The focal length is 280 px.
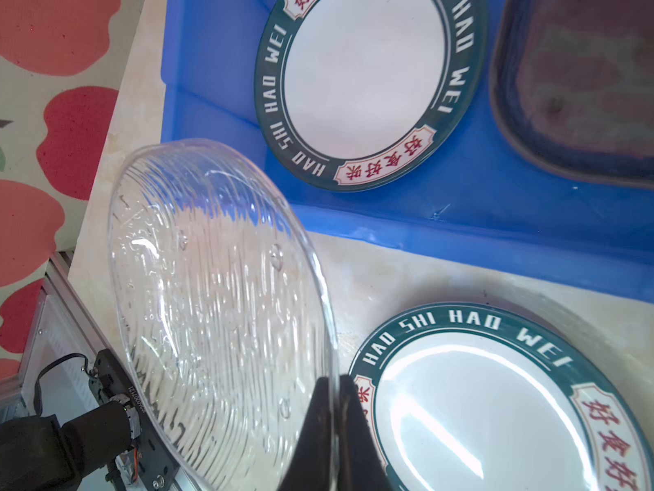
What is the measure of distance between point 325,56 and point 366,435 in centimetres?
24.4

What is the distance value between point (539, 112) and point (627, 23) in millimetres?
55

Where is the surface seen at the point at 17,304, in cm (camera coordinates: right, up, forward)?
(-55.3, -9.7, 50.9)

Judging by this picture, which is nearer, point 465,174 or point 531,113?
point 531,113

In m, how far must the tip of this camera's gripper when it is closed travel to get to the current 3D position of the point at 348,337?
0.15

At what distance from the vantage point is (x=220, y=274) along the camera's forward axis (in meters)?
0.13

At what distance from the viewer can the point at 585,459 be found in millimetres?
164

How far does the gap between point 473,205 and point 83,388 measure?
23.82 inches

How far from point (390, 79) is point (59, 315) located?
0.62 metres

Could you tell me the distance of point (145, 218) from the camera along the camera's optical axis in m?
0.14

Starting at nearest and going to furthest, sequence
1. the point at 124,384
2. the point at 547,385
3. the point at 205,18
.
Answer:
the point at 547,385 → the point at 205,18 → the point at 124,384

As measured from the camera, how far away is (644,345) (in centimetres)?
15.5

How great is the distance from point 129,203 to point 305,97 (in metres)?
0.16

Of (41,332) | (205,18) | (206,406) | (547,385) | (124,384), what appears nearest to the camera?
(206,406)

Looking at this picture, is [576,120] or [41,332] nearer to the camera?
[576,120]

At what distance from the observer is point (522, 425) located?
18.0cm

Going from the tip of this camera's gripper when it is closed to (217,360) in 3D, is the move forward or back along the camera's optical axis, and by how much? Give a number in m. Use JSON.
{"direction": "forward", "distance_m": 0.046}

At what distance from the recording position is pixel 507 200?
0.581 feet

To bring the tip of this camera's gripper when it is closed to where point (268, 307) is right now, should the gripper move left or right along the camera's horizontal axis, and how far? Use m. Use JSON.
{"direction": "left", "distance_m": 0.027}

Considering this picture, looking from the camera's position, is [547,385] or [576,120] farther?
[547,385]

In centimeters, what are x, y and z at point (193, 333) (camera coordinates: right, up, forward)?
(-7.0, -4.3, 14.7)

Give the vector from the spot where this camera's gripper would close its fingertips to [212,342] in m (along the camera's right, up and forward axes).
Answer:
(-0.059, 0.001, 0.045)

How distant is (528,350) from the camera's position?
17.1 cm

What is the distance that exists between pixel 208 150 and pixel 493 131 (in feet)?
0.58

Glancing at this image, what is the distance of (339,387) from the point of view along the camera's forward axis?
85 millimetres

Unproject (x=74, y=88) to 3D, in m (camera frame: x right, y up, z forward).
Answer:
(-0.370, 0.215, 0.402)

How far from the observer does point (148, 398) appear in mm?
157
